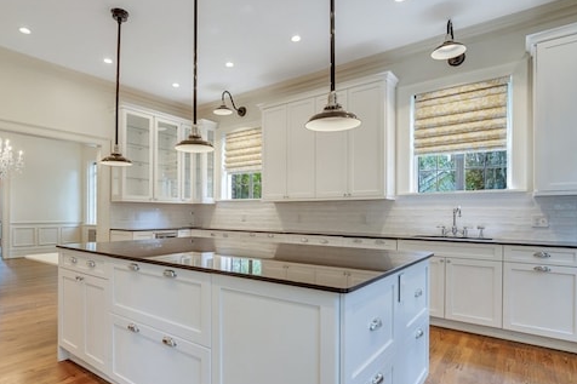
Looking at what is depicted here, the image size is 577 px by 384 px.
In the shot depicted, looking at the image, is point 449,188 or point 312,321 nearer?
point 312,321

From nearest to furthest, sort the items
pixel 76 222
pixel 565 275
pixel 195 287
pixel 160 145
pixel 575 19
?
1. pixel 195 287
2. pixel 565 275
3. pixel 575 19
4. pixel 160 145
5. pixel 76 222

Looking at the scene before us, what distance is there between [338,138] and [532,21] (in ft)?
6.91

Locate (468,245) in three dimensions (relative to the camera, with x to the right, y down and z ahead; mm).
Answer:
(1663, 516, 3385)

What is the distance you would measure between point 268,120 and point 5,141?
20.7 feet

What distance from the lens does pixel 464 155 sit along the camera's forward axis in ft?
13.3

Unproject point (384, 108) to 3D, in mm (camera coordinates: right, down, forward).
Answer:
(1070, -942, 4128)

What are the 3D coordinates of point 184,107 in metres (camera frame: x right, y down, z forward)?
(-1.91, -1.52, 6.08)

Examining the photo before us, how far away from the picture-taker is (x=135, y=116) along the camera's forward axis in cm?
492

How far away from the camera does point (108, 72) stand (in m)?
4.52

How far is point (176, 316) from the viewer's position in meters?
1.67

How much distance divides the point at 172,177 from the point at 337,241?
2903 millimetres

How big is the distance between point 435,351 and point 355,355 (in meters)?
1.98

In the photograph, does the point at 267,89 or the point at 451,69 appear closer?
the point at 451,69

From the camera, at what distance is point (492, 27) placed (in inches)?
151

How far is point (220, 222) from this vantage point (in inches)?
232

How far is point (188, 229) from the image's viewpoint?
5.69 meters

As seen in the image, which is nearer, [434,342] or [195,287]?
[195,287]

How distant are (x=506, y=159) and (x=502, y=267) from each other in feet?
3.96

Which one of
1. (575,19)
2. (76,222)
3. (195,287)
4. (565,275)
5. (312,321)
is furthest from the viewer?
(76,222)

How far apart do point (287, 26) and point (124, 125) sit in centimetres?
271

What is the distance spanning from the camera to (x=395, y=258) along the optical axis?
1.96 m

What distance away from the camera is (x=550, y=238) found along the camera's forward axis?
11.5 feet
